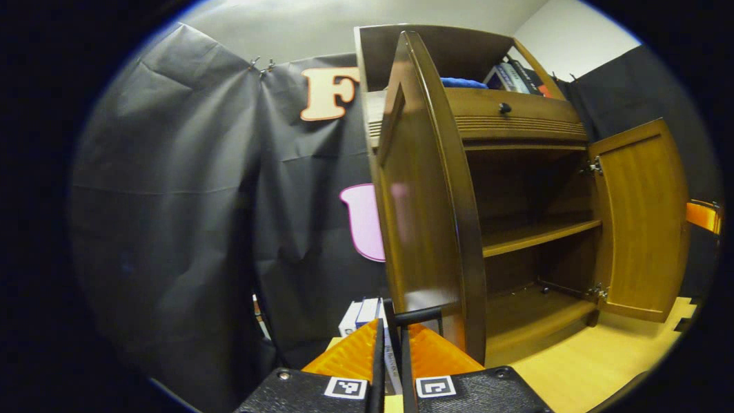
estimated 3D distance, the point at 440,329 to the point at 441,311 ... 1.8 centimeters
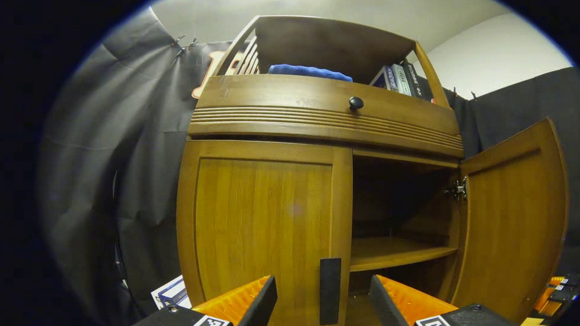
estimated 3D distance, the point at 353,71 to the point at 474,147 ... 83.5 centimeters
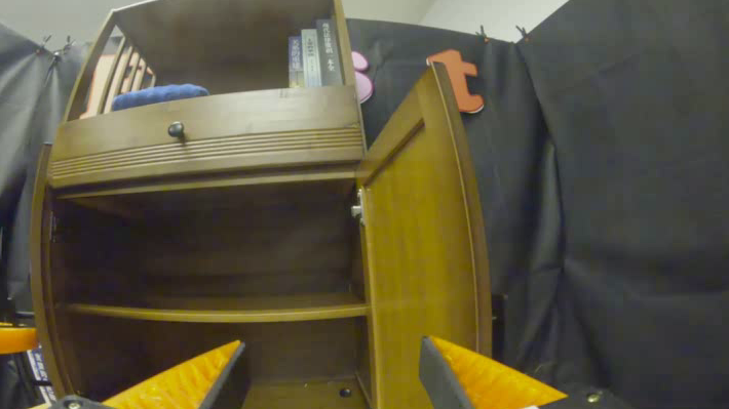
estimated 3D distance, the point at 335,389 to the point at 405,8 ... 297.9 centimeters
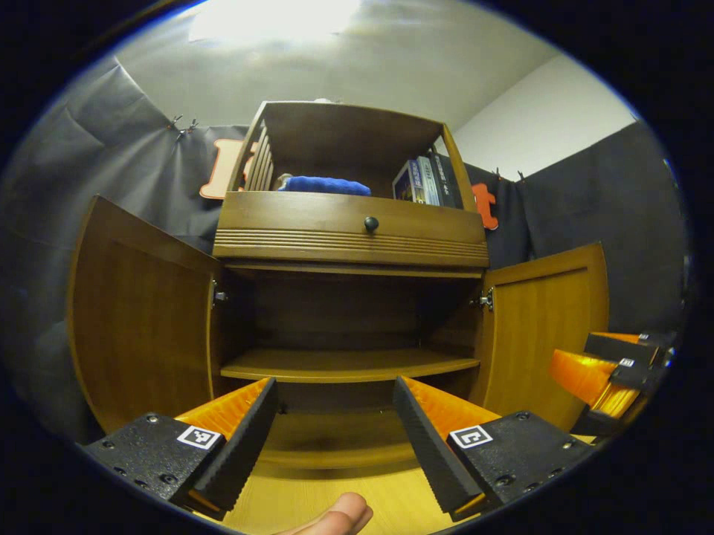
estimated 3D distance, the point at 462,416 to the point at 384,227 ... 38.0 centimeters
